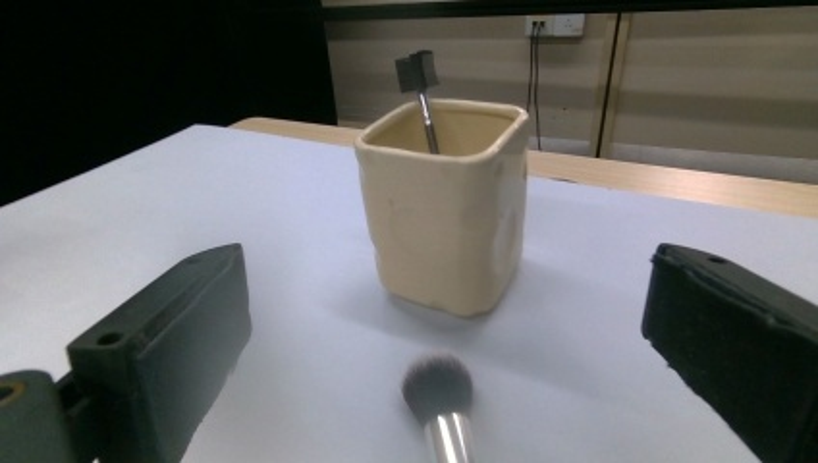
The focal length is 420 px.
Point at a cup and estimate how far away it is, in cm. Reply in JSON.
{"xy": [444, 207], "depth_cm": 21.0}
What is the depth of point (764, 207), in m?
0.350
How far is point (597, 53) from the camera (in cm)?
126.5
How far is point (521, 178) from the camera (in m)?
0.241
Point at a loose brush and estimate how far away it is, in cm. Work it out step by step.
Pixel: (438, 400)
Endpoints: (409, 409), (469, 409)
Apparent span = 469 - 409 = 60 px
True span ≈ 2.9 cm
Depth = focal length * true span / apparent span = 420 * 2.9 / 60 = 20.3 cm
